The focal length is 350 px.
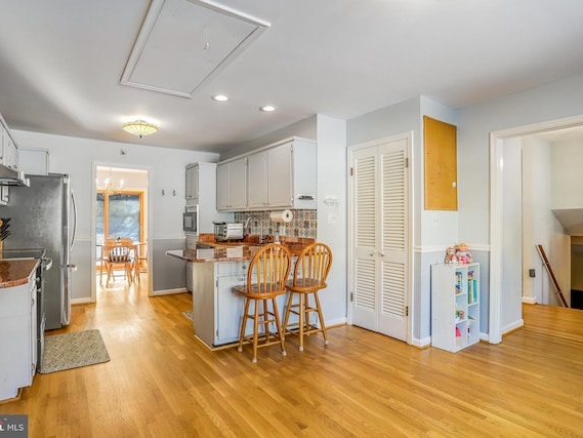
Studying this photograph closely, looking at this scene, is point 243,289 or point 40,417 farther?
point 243,289

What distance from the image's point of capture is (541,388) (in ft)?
8.41

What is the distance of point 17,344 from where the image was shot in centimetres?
224

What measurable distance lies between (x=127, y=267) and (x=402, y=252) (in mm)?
5178

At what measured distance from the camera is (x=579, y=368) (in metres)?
2.90

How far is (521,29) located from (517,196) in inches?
89.8

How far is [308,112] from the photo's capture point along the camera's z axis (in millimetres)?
3881

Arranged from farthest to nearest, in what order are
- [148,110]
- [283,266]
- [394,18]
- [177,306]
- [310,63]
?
1. [177,306]
2. [148,110]
3. [283,266]
4. [310,63]
5. [394,18]

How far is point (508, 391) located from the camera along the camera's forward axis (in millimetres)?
2515

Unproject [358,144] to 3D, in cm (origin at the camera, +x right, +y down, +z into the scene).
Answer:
(75, -85, 399)

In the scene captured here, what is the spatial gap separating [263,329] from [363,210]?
1670mm

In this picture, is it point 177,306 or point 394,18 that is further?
point 177,306

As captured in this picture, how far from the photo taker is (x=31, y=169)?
394cm

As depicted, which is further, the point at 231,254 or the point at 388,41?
the point at 231,254

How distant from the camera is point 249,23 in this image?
208cm

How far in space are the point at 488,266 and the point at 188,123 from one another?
12.2 feet

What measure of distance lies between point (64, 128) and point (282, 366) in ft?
13.5

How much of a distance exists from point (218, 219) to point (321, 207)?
2.35 m

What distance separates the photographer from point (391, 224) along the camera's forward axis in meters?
3.64

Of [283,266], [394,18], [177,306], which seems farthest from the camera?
[177,306]

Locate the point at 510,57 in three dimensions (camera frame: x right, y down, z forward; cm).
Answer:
(159, -117, 259)

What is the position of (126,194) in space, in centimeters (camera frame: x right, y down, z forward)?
(-403, -60, 849)

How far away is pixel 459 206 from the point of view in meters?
3.74
